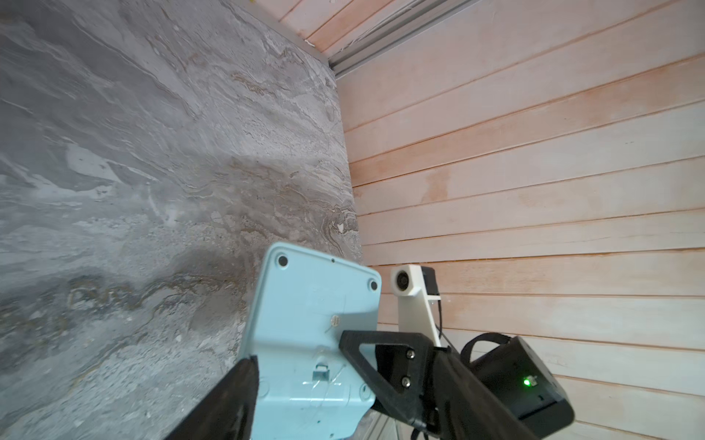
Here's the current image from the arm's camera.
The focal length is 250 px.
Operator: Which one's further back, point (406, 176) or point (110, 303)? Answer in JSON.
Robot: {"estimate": "point (406, 176)"}
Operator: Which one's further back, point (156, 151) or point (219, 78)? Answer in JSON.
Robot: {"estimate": "point (219, 78)"}
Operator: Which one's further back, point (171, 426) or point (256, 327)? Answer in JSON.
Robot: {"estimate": "point (171, 426)"}
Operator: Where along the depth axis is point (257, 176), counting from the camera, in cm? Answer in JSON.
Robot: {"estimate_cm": 33.3}
